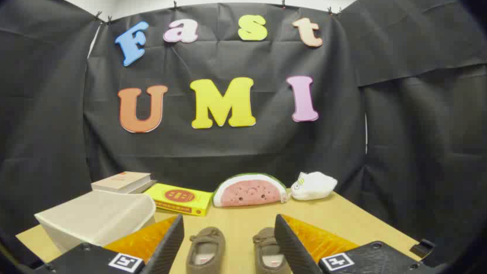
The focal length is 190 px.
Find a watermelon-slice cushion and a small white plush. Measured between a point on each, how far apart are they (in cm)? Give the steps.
Watermelon-slice cushion: pixel (250, 191), depth ≈ 69.9 cm
Small white plush: pixel (313, 186), depth ≈ 68.3 cm
Difference across the image ≈ 25.6 cm
Depth difference = 69.9 − 68.3 = 1.6 cm
Straight-line distance = √(difference across the image² + depth difference²) = √(25.6² + 1.6²) = 25.6 cm
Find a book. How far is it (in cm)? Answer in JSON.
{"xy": [124, 181], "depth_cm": 68.2}
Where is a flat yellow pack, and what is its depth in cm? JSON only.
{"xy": [178, 198], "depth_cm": 67.2}
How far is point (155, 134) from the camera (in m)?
1.037
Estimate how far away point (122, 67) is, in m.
1.065
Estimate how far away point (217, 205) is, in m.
0.706
